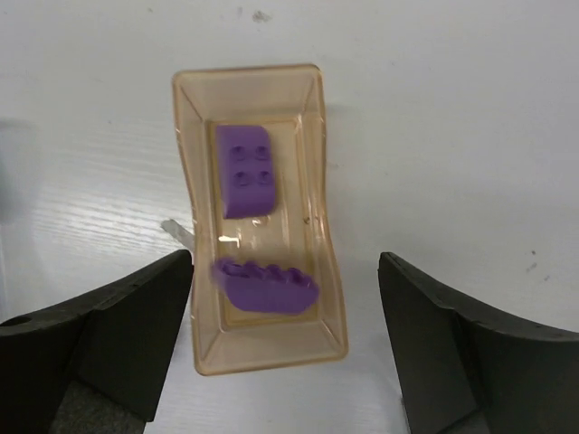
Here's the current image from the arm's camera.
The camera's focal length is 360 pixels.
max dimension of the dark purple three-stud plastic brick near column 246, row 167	5.8 cm
